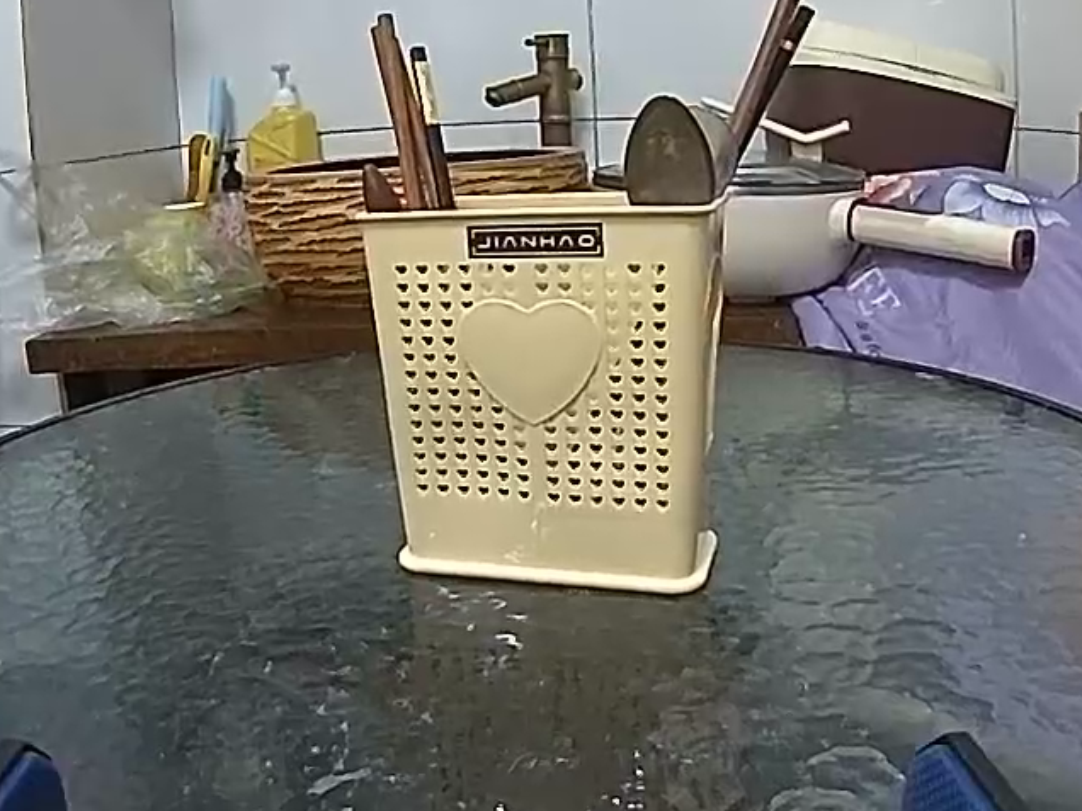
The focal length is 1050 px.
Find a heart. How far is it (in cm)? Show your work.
Location: (531, 352)
Edge pixels: (487, 300), (581, 393)
Span in pixels = sqrt((581 - 487)^2 + (393 - 300)^2) = 132 px
Real span: about 5.2 cm
Depth = focal length * real span / span in pixels = 1050 * 5.2 / 132 = 41.4 cm
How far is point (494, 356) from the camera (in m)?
0.413
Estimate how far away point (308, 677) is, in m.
0.379
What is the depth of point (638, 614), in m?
0.412
